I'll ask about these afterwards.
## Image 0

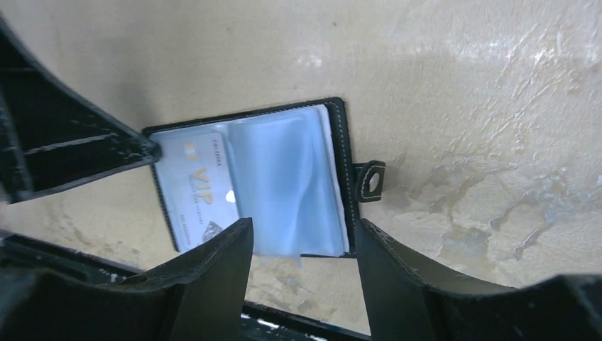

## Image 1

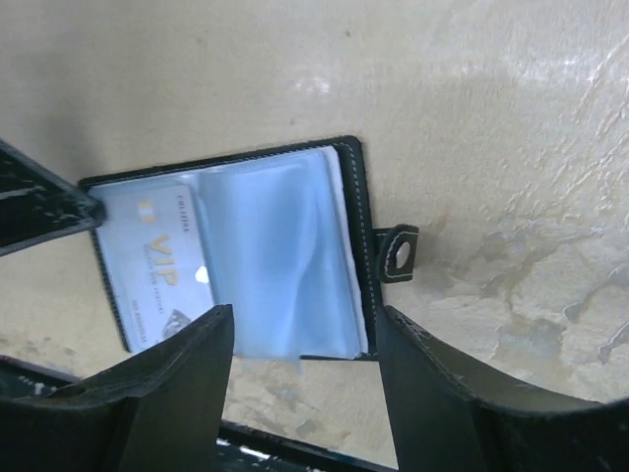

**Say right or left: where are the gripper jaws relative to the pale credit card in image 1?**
Right

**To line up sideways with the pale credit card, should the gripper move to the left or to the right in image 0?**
Left

